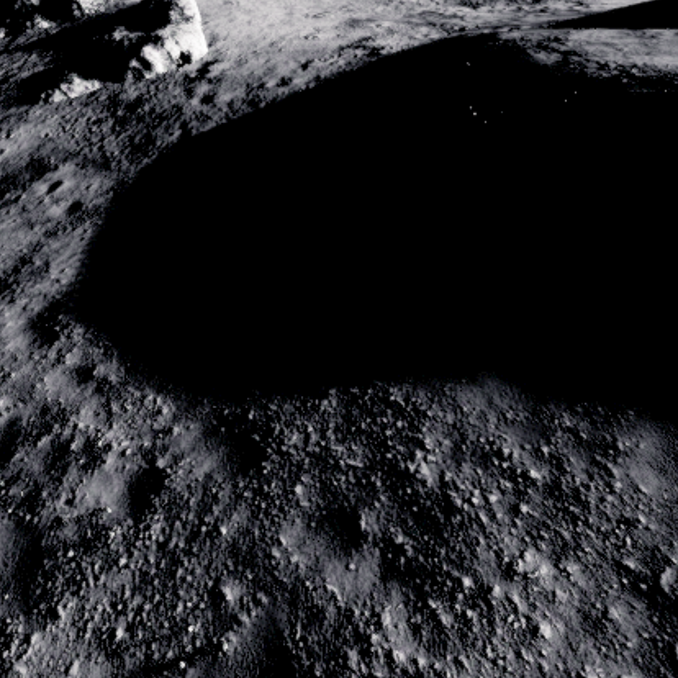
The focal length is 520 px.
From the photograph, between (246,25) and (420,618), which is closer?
(420,618)

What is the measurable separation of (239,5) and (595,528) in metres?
33.7

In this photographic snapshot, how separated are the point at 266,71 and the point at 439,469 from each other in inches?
727

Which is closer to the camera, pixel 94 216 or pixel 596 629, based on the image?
pixel 596 629

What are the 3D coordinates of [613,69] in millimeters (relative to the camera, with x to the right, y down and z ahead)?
(4583, -4552, 9966)

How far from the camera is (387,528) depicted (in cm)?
417

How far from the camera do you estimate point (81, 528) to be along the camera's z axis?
4.46 meters

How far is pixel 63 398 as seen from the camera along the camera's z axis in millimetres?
5988

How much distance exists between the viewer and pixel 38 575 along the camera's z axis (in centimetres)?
407

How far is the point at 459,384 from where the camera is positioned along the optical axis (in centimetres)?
535

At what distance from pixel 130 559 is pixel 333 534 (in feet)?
5.76

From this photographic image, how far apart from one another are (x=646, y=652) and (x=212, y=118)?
53.1 ft

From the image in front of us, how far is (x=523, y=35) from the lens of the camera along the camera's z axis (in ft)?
46.1

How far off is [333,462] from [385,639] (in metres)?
1.59

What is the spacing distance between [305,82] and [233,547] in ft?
54.8

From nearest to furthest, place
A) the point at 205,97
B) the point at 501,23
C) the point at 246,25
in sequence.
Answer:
the point at 205,97 < the point at 501,23 < the point at 246,25

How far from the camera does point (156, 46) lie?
20514 mm

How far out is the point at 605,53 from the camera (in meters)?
11.2

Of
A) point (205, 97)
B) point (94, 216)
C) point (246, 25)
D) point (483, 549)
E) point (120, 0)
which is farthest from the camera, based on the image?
point (120, 0)

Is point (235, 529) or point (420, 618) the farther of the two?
point (235, 529)

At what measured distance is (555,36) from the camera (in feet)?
43.9

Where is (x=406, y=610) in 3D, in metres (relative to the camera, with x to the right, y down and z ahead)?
(0.46, 1.92, 3.67)

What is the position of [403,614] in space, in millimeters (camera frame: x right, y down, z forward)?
(436, 1944, 3648)
